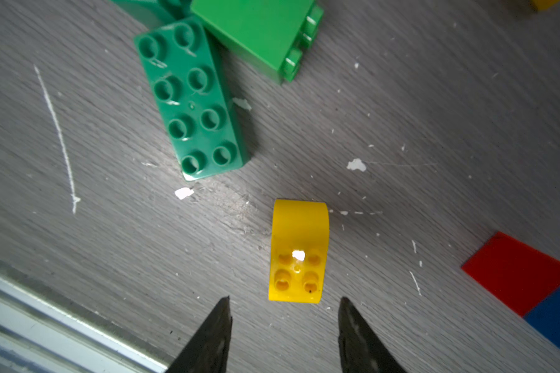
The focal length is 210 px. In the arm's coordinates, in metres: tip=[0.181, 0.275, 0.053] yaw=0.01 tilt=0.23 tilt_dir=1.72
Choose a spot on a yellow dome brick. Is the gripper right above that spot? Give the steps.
Yellow dome brick: at (299, 252)
Going straight down, the gripper lands at: (290, 277)
Offset right in the image ≈ 0.004 m
Offset up in the image ≈ 0.015 m
Image right, in the arm's axes = (cos(yaw), sin(yaw)) = (cos(0.01), sin(0.01)) = (1.000, 0.010)
Image up, in the arm's axes = (-sin(yaw), cos(yaw)) = (-0.010, 1.000)
Move = offset right × image right + offset up × image up = 0.004 × (1.000, 0.010) + 0.015 × (-0.010, 1.000) = (0.004, 0.015) m
Target = tip + move = (0.181, 0.275) + (0.004, 0.015) = (0.185, 0.290) m
Length of the move = √(0.004² + 0.015²) = 0.016 m
Lined up (within 0.02 m)? 0.016 < 0.02, so yes
